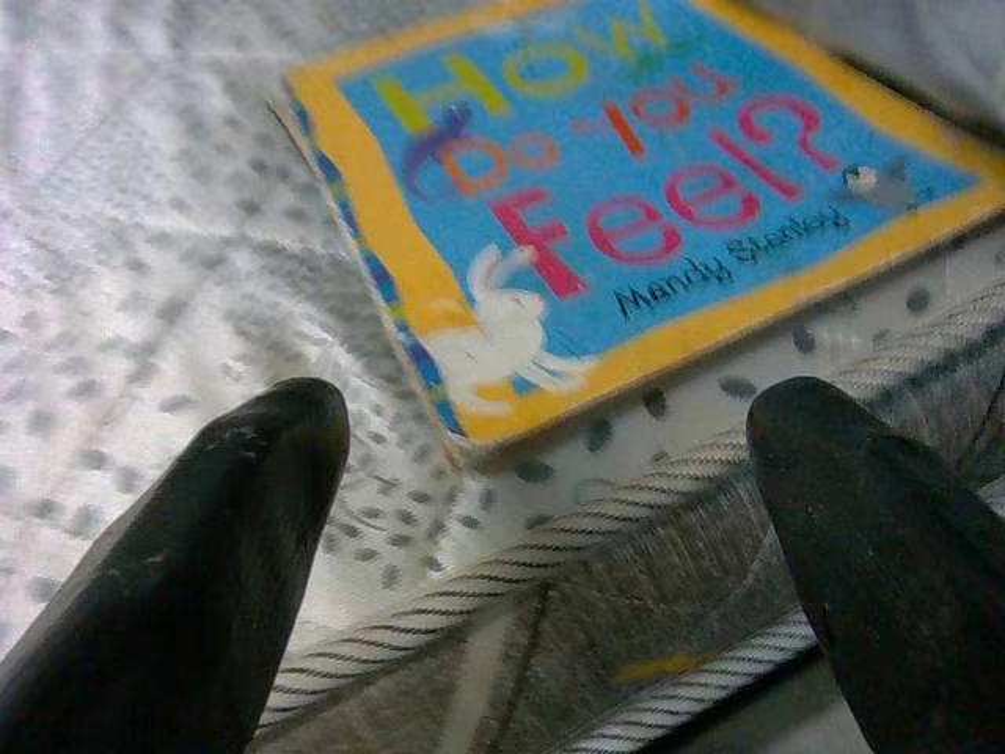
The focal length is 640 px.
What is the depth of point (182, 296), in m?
0.19
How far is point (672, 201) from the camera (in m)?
0.18
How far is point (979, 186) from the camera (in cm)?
16.6
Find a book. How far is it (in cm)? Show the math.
Location: (584, 192)
Opposite edges: (366, 274), (828, 57)
Apparent size = sqrt((828 - 366)^2 + (274 - 57)^2) = 510 px
Physical size: about 16.3 cm
Distance = focal length * physical size / apparent size = 640 * 16.3 / 510 = 20.5 cm
